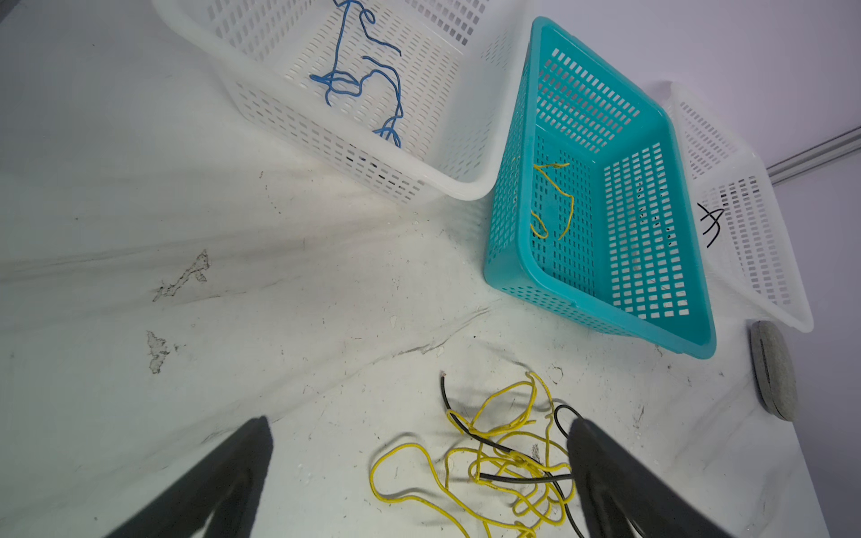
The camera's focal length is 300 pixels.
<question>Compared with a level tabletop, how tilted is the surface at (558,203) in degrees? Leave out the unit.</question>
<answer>3</answer>
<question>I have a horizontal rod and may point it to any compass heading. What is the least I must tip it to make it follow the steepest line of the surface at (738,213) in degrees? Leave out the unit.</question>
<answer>81</answer>
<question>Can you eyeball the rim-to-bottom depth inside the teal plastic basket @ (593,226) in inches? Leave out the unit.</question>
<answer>4</answer>
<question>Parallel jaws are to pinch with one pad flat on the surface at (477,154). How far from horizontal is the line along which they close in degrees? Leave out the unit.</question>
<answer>11</answer>
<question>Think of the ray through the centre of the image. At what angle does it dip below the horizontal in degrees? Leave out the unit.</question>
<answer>58</answer>
